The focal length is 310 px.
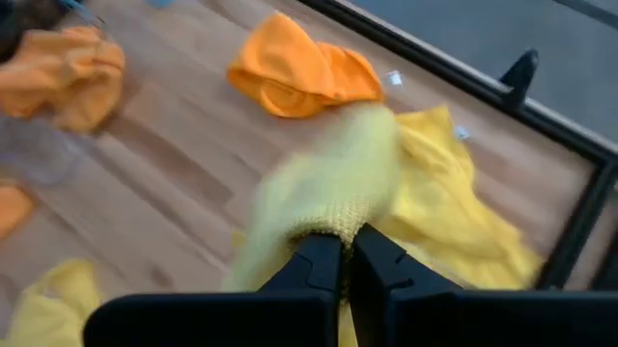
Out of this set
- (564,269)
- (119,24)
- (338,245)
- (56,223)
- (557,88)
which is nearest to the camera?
(338,245)

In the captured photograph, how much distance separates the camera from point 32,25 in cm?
52.4

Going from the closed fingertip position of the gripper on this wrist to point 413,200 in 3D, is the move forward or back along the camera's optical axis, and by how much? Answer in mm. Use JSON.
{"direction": "forward", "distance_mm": 292}

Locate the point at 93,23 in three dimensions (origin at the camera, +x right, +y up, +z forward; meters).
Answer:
(-0.389, 0.266, 0.544)

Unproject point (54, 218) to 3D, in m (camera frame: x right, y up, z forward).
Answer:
(-0.380, -0.064, 0.453)

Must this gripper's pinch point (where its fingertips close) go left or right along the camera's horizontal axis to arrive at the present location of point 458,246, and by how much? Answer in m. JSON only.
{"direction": "right", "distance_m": 0.166}

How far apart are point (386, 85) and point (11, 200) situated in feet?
1.91

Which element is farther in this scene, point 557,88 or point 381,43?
point 557,88

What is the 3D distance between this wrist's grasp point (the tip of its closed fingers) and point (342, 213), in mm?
16

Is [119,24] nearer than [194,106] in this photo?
No

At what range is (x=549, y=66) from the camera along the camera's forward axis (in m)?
1.43

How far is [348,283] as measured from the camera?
0.09 m

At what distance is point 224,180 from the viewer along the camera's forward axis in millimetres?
455

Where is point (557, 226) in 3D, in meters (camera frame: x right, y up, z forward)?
(0.323, -0.068, 0.413)

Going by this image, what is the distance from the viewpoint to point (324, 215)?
0.305 ft

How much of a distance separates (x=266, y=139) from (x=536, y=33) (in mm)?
1638

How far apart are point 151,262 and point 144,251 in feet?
0.07

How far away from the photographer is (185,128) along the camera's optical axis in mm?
481

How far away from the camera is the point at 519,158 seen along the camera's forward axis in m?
0.44

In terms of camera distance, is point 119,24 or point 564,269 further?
point 119,24

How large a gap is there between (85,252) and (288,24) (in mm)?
435

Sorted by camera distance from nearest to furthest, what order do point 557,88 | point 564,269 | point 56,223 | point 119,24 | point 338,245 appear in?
point 338,245 < point 564,269 < point 56,223 < point 119,24 < point 557,88

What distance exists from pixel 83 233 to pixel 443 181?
1.654ft

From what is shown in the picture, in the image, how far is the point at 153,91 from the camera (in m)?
0.50

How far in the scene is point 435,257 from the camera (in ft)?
1.28

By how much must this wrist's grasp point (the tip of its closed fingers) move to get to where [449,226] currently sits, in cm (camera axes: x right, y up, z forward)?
(15.4, -4.5, 27.3)

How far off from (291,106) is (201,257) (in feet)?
0.81
